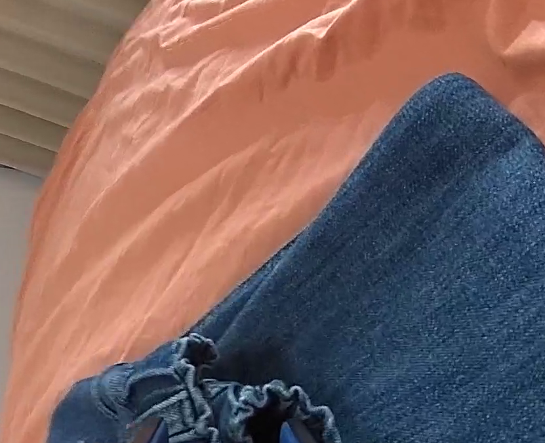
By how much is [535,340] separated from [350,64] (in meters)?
0.166

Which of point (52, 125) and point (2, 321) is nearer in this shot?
point (2, 321)

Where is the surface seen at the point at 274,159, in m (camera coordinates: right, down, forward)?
(0.001, -0.035, 0.275)

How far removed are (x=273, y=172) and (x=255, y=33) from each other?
144mm

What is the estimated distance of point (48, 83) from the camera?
1511 millimetres

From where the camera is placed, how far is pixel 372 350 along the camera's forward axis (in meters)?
0.168

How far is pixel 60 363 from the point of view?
0.471m

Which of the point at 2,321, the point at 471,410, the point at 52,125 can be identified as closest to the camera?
the point at 471,410

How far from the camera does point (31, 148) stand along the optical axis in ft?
5.534

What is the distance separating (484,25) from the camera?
6.94 inches

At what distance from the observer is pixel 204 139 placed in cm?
34.5

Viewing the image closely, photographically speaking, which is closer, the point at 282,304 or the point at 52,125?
the point at 282,304

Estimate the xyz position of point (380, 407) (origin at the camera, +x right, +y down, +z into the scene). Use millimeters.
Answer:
(37, 61, 155)

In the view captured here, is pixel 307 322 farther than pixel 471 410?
Yes

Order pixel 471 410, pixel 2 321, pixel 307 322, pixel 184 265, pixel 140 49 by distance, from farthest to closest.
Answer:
pixel 2 321 → pixel 140 49 → pixel 184 265 → pixel 307 322 → pixel 471 410

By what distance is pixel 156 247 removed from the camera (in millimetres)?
362

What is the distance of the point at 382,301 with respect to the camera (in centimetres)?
17.2

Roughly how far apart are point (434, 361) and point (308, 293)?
69mm

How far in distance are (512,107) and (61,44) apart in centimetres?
155.8

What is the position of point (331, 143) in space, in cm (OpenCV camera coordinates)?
(2.9, -3.9, 23.9)

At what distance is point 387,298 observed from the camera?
0.558ft

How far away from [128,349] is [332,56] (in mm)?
240

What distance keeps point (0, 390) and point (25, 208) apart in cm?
73.4
